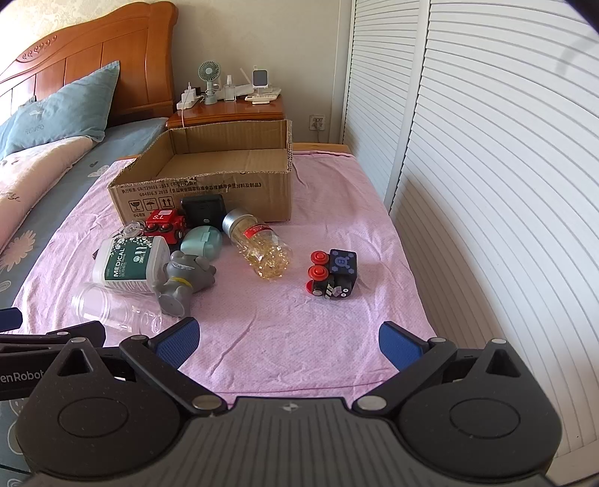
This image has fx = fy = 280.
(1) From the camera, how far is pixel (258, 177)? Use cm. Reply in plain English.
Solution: From the lens, pixel (258, 177) is about 32.2 cm away.
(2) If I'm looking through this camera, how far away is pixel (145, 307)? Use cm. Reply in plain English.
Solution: Pixel (145, 307) sits 27.3 cm from the camera.
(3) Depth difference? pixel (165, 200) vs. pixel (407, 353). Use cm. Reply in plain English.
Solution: Subtracting the depth of pixel (407, 353) from that of pixel (165, 200) gives 23.2 cm.
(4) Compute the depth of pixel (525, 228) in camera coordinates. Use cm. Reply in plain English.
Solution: The range from the camera to pixel (525, 228) is 29.8 cm.
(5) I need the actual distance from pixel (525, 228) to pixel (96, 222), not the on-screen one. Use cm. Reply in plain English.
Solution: A string stretched from pixel (525, 228) to pixel (96, 222) would measure 67.3 cm.
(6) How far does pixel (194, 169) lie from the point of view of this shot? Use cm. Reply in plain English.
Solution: Pixel (194, 169) has a depth from the camera of 47.4 cm.
